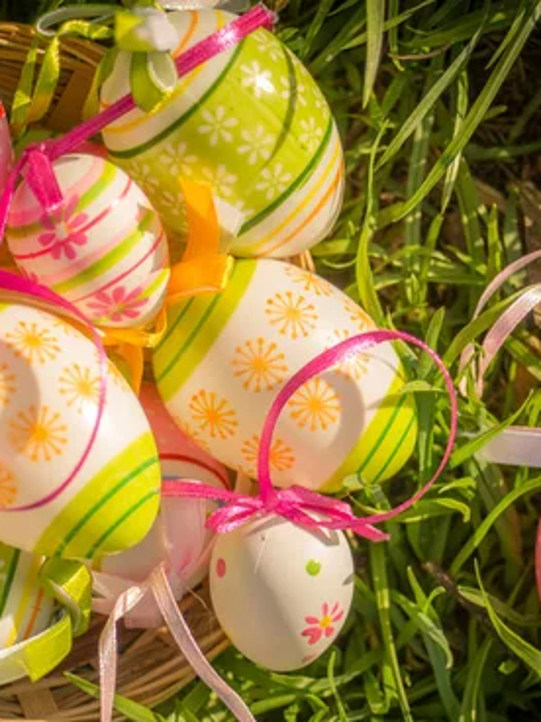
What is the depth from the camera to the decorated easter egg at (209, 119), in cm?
51.1
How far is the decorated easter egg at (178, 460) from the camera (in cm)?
53.6
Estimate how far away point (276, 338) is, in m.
0.52
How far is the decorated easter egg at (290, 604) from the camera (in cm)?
51.8
